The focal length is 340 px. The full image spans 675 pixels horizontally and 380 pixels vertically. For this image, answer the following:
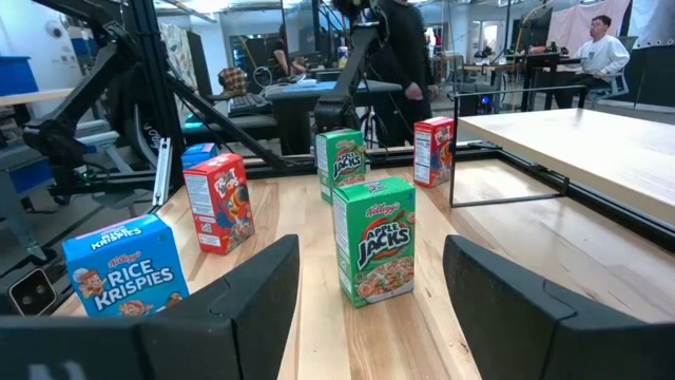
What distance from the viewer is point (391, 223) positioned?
0.331 metres

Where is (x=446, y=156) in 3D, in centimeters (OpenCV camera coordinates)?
(20.0, -6.9, 65.4)

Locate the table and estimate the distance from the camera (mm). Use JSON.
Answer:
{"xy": [603, 133], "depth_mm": 370}

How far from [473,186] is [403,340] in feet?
1.370

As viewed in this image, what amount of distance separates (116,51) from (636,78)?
182.79 inches

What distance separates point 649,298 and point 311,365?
0.343 m

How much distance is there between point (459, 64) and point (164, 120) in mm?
4014

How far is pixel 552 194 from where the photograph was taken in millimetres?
592

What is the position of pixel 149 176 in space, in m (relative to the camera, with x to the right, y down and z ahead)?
(-0.471, -0.040, 0.829)

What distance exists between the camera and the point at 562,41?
11.280 ft

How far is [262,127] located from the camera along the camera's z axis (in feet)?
3.844

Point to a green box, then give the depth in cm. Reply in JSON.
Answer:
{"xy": [375, 242], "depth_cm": 33.2}

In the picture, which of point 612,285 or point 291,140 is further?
point 291,140

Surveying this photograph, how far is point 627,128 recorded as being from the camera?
384 mm

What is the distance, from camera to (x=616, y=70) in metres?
3.204

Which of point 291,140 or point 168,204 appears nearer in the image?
point 168,204

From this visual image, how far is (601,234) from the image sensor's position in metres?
0.463

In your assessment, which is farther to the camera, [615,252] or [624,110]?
[624,110]

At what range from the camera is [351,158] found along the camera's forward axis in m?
0.588
